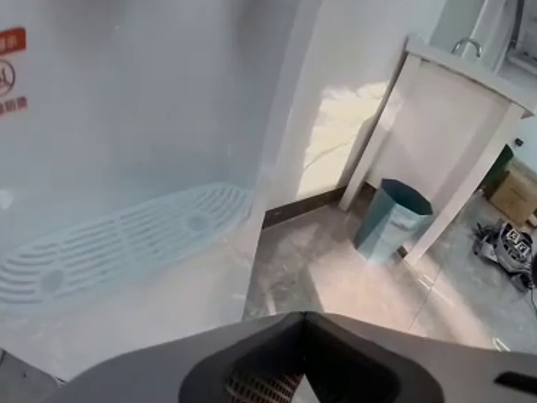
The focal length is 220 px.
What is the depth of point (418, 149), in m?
0.792
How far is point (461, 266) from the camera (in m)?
1.029
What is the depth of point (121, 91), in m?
0.100
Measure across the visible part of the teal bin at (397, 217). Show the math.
Actual size ≈ 33.5 cm
Edges: (374, 260), (412, 187)
Apparent size = √((412 − 374)² + (260 − 187)²) = 82 px
